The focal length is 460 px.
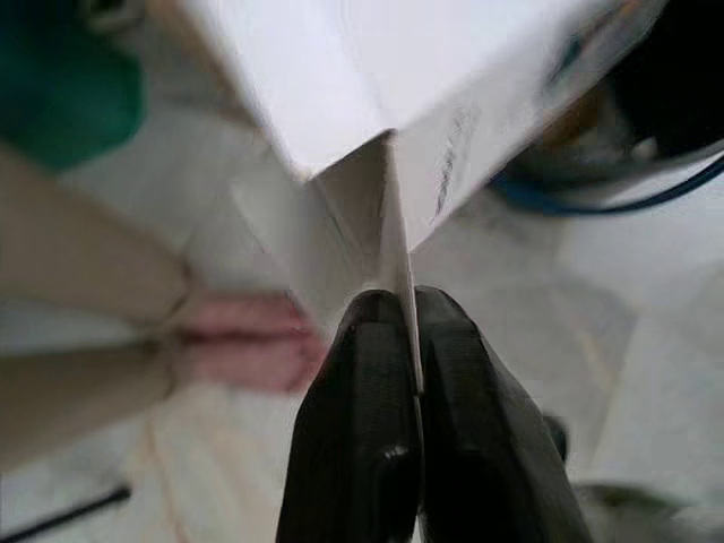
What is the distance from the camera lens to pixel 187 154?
2.784 ft

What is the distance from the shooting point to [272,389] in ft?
2.220

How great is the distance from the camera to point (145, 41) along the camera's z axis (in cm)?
89.0

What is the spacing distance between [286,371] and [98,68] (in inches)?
24.91

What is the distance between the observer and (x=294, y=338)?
26.83 inches

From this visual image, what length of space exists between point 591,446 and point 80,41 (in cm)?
102.9

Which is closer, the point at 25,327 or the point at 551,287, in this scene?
the point at 551,287

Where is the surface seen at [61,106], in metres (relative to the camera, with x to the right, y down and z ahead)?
(-0.527, -0.288, 0.794)

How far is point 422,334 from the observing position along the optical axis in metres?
0.073

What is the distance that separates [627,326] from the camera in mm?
628

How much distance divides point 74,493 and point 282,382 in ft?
1.566

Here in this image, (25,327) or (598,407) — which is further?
(25,327)

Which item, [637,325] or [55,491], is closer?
[637,325]

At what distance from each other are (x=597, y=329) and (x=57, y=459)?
93.4 cm

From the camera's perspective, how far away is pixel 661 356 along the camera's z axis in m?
0.612

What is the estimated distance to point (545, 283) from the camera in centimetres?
65.7

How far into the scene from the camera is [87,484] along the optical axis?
0.807m

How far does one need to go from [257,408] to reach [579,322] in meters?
0.500

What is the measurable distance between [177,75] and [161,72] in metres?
0.034

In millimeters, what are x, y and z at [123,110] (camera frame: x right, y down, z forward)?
(-451, -304, 855)

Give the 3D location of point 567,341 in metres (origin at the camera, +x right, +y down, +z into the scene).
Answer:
(0.281, 0.095, 0.640)
